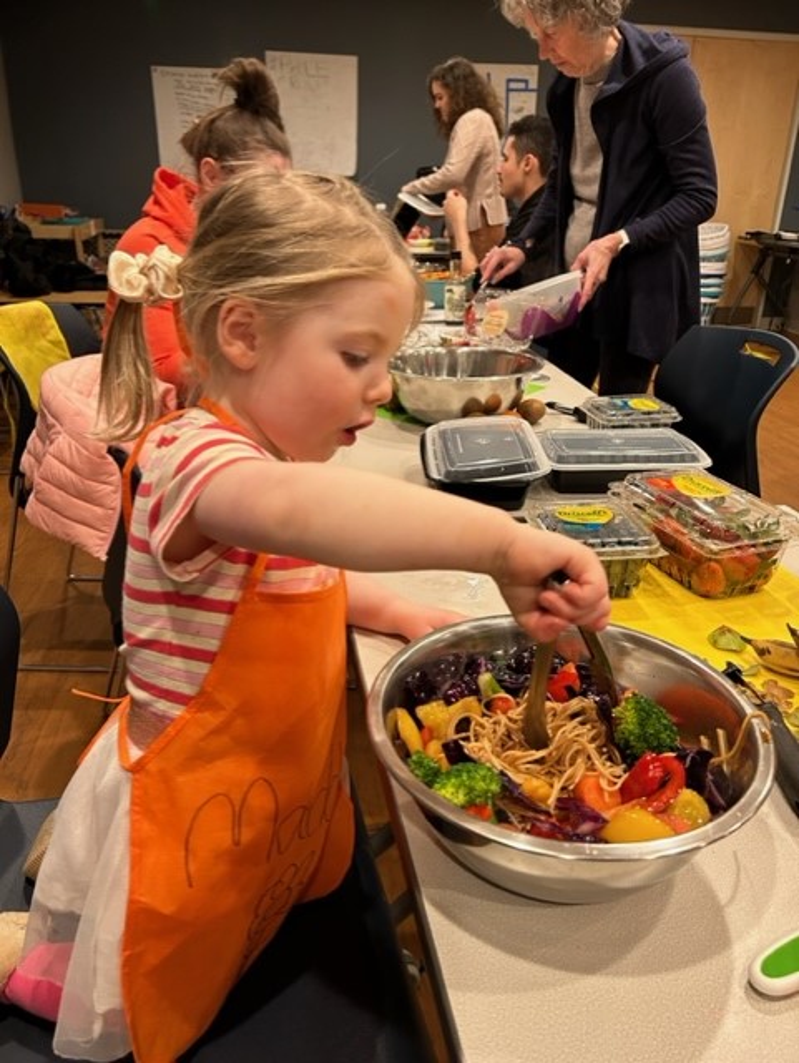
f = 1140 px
### Wider than 11 centimetres? I mean the broccoli floret at <643, 728>. Reply YES or NO.
NO

### How long is the white hair scrunchie at <145, 274> in actual size? Tell me briefly.
Approximately 6 centimetres.

### Of the clear plastic food container at <708, 530> and the metal mixing bowl at <580, 859>, name the bigger one. Tell me briefly.
The metal mixing bowl, by longest dimension.

### How much length does the plastic container lid at <705, 509> have? Tell me briefly.
That's around 20 centimetres.

